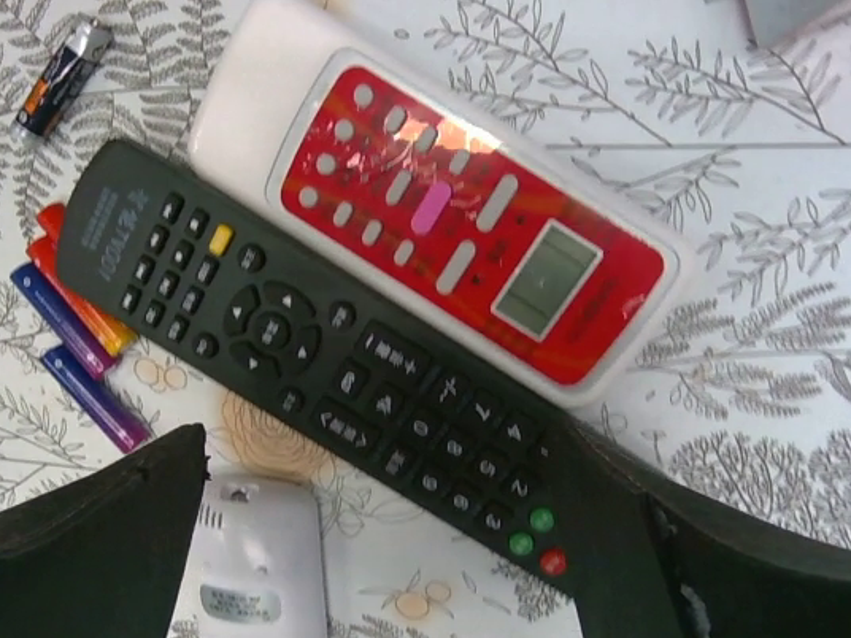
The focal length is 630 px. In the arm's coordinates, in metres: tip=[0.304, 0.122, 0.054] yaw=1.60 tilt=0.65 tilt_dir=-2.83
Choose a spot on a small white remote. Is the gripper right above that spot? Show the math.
Small white remote: at (262, 618)
Where the gripper would land: (394, 409)
Gap right in the image ≈ -0.043 m
Gap up in the image ≈ -0.075 m
Image right, in the arm's axes = (cos(yaw), sin(yaw)) = (cos(1.60), sin(1.60)) = (-0.029, 1.000)
Image up, in the arm's axes = (-sin(yaw), cos(yaw)) = (-1.000, -0.029)
Move = gap right · image right + gap up · image up = -0.043 · (-0.029, 1.000) + (-0.075) · (-1.000, -0.029) = (0.076, -0.041) m
New position = tip + move = (0.304, 0.122) + (0.076, -0.041) = (0.380, 0.081) m
Length of the move = √(0.076² + (-0.041)²) = 0.086 m
Lined up (within 0.02 m)? 0.086 ≥ 0.02, so no
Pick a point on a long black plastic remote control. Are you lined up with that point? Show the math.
Long black plastic remote control: at (161, 249)
Where the gripper would land: (394, 409)
Gap right in the image ≈ -0.064 m
Gap up in the image ≈ 0.042 m
Image right, in the arm's axes = (cos(yaw), sin(yaw)) = (cos(1.60), sin(1.60)) = (-0.029, 1.000)
Image up, in the arm's axes = (-sin(yaw), cos(yaw)) = (-1.000, -0.029)
Move = gap right · image right + gap up · image up = -0.064 · (-0.029, 1.000) + 0.042 · (-1.000, -0.029) = (-0.040, -0.065) m
New position = tip + move = (0.304, 0.122) + (-0.040, -0.065) = (0.264, 0.057) m
Length of the move = √((-0.040)² + (-0.065)²) = 0.076 m
Lined up (within 0.02 m)? 0.076 ≥ 0.02, so no
